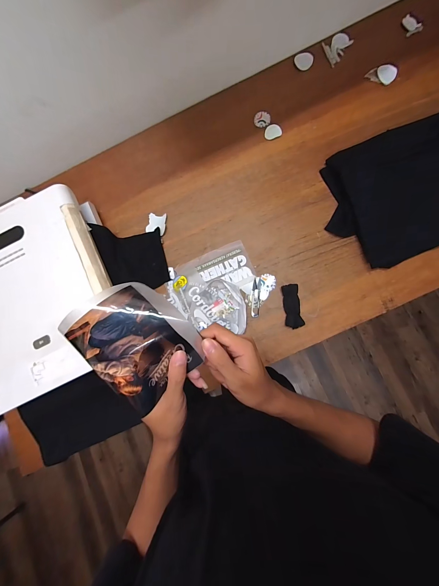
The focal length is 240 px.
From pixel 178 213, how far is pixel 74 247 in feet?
1.085

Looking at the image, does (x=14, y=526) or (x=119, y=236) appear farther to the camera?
(x=14, y=526)

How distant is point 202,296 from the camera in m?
0.736

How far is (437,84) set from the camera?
0.757 meters

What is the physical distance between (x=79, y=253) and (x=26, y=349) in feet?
0.907

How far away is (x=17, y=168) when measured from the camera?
32.45 inches

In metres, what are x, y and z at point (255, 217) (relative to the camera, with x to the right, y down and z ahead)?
(0.114, -0.241, 0.766)

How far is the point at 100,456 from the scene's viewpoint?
1511 millimetres

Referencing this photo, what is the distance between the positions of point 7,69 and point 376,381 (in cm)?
200.4

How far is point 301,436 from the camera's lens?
1.285ft

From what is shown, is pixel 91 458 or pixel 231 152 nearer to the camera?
pixel 231 152

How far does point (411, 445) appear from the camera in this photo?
0.323m

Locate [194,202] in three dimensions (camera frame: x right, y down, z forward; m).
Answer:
(-0.083, -0.300, 0.799)

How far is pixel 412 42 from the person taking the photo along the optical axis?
2.563ft

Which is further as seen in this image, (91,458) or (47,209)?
(91,458)

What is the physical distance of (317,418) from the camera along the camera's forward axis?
0.332 metres

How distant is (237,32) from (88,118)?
0.560 meters

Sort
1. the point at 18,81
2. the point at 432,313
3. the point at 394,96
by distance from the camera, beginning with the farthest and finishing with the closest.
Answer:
the point at 432,313, the point at 394,96, the point at 18,81

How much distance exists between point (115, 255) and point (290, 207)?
1.863 feet

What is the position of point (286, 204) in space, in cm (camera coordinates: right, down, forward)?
(21.4, -28.3, 76.8)

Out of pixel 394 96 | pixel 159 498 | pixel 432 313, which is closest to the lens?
pixel 159 498

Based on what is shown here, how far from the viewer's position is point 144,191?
32.77 inches

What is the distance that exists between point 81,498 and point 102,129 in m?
2.061
